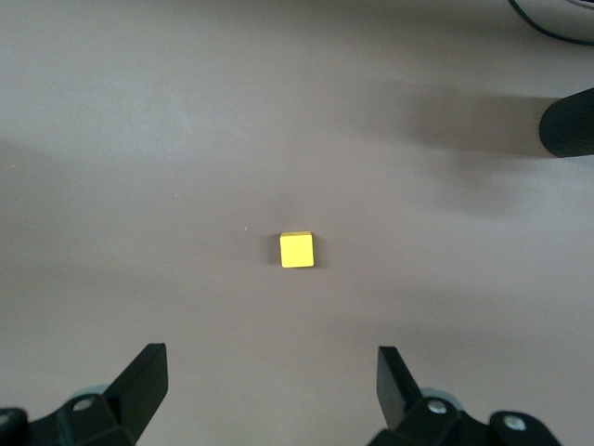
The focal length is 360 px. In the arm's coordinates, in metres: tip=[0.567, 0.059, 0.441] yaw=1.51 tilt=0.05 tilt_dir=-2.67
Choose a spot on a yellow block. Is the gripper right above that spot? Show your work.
Yellow block: pixel (295, 243)
Spot straight below the gripper: (295, 242)
Gap right in the image ≈ -0.001 m
Gap up in the image ≈ -0.001 m
Image right, in the arm's axes = (cos(yaw), sin(yaw)) = (cos(1.51), sin(1.51)) = (0.061, 0.998)
Image up, in the arm's axes = (-sin(yaw), cos(yaw)) = (-0.998, 0.061)
Move = gap right · image right + gap up · image up = -0.001 · (0.061, 0.998) + (-0.001) · (-0.998, 0.061) = (0.001, -0.001) m
Target = tip + move = (0.567, 0.059) + (0.001, -0.001) = (0.568, 0.058) m
Distance to move = √(0.001² + (-0.001)²) = 0.001 m
Lined up (within 0.02 m)? 0.001 < 0.02, so yes
